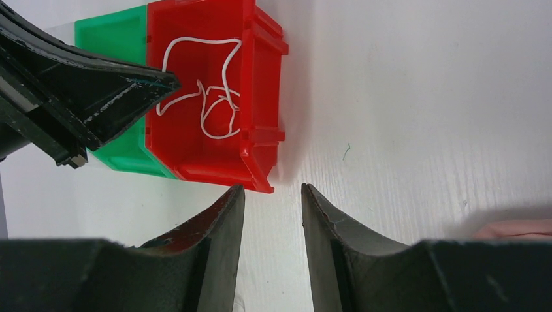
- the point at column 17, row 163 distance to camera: 22.2 inches
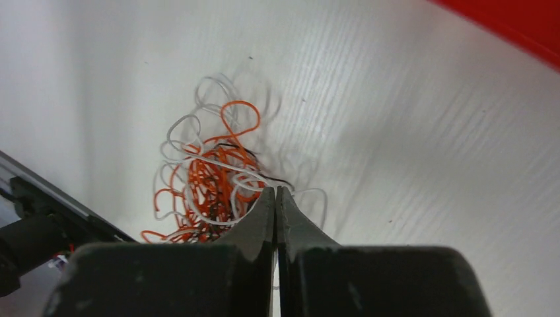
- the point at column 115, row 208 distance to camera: 12.8 inches
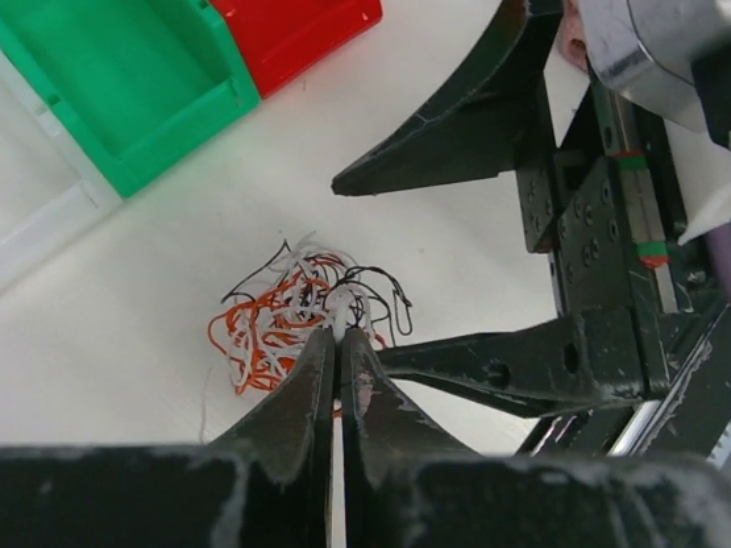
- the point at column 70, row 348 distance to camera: 15.1 inches
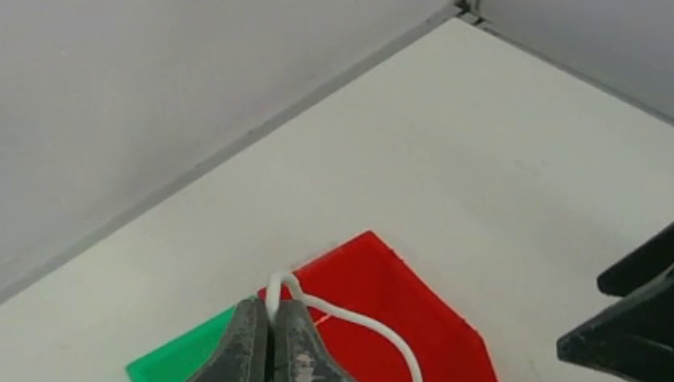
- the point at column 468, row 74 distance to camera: 35.3 inches
